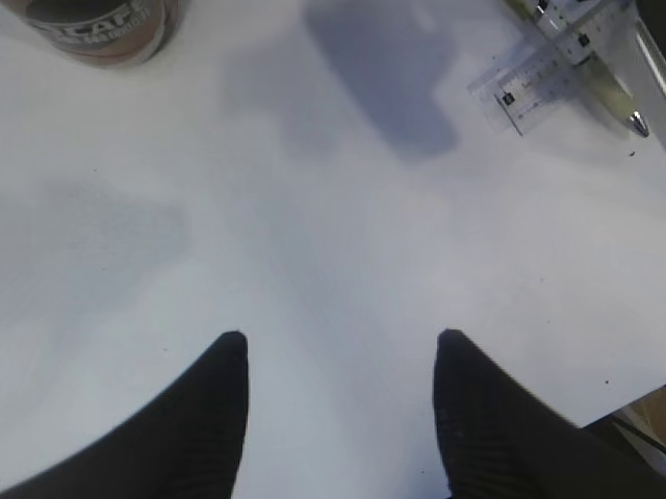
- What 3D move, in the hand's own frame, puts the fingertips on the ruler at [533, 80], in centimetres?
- Right by 10.0 cm, then up by 5.1 cm, then forward by 17.6 cm
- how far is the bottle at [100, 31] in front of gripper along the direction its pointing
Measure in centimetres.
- 9.6 cm
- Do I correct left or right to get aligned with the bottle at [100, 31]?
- Left
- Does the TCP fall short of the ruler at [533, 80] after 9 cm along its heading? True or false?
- True
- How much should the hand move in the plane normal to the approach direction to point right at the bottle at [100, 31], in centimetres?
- Left by 8.6 cm, then up by 7.4 cm
